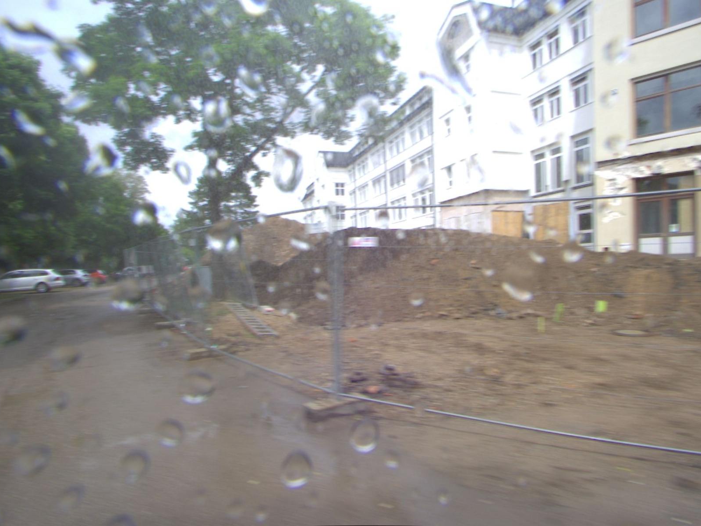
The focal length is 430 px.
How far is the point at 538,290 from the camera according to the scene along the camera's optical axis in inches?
432

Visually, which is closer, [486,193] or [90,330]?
[90,330]

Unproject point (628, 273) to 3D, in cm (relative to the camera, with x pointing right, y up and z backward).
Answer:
(682, -25, -1032)

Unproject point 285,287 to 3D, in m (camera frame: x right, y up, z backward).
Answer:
(-2.06, -0.76, -13.80)

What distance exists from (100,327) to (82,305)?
6317mm

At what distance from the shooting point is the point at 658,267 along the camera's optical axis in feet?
33.1

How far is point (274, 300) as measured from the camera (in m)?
13.5

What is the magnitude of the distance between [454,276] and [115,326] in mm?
8371

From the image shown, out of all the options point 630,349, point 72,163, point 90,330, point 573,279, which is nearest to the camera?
point 630,349

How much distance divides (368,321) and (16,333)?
777 centimetres

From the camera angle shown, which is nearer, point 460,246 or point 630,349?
point 630,349

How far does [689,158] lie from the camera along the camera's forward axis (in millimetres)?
17370

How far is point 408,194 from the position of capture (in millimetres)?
51532

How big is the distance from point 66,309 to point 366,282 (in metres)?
10.1

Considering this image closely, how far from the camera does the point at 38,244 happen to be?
3386 centimetres

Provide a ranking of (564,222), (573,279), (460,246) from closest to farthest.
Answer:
(573,279) → (460,246) → (564,222)

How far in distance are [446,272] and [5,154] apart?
1782cm

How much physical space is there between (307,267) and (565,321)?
8.18 m

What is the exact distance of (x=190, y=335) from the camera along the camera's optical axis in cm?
854

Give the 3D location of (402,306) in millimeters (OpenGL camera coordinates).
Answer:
(1275, -1001, -10350)

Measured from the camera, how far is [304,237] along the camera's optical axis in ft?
88.1

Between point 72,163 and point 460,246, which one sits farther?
point 72,163

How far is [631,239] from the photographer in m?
18.8
